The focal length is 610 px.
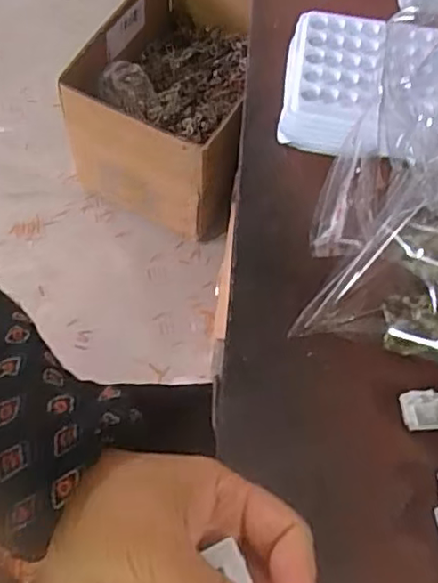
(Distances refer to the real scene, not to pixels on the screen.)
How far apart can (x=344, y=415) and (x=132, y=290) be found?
0.841 metres

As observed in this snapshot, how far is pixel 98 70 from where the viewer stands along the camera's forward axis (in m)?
0.969

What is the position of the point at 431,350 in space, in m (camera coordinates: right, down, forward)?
(0.111, 0.027, 0.350)

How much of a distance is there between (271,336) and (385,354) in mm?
61

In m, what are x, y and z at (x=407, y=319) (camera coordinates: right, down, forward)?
(0.100, 0.011, 0.352)

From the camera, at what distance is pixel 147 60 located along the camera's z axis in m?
1.117

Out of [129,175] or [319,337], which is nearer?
[319,337]

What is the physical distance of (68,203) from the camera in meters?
1.182

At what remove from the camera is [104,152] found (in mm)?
957

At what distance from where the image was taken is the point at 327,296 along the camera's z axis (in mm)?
346

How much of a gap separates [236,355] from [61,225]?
0.901 m

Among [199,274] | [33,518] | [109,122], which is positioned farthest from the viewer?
[199,274]

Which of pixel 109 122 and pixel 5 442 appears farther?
pixel 109 122

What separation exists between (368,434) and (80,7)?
4.682ft

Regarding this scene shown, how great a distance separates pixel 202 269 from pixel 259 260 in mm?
776

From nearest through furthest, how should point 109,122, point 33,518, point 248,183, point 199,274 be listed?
1. point 33,518
2. point 248,183
3. point 109,122
4. point 199,274

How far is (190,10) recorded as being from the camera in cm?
119.4

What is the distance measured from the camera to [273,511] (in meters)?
0.284

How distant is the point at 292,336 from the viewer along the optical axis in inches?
13.89

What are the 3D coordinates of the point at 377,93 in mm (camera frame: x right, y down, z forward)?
(101, -129, 386)

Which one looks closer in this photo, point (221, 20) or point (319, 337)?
point (319, 337)

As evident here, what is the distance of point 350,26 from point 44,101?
1037 mm

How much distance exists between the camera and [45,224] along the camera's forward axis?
1180 mm
